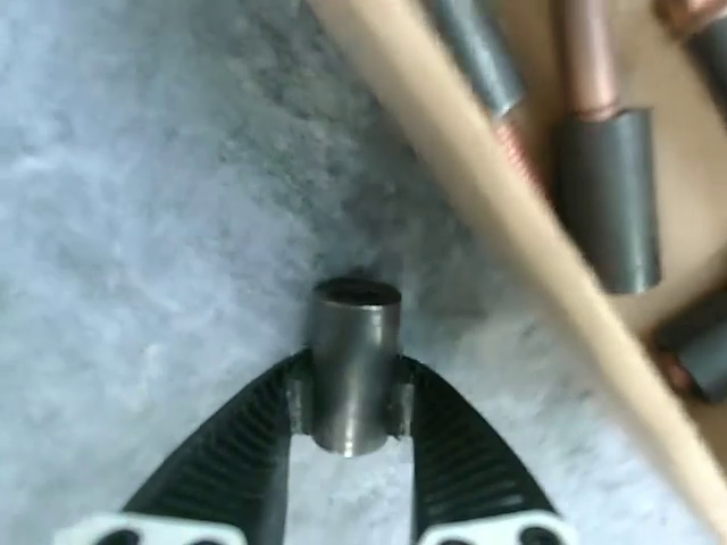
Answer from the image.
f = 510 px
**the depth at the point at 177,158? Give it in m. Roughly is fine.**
Somewhere near 0.10 m.

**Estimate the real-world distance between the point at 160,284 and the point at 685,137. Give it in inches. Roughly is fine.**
Roughly 4 in in a straight line.

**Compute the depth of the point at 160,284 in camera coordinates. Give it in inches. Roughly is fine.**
Approximately 4 in.

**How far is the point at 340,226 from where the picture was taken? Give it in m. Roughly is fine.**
It's 0.11 m away.

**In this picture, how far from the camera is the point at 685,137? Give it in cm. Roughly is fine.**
It's roughly 10 cm from the lens.

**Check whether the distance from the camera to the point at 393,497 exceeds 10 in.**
No.

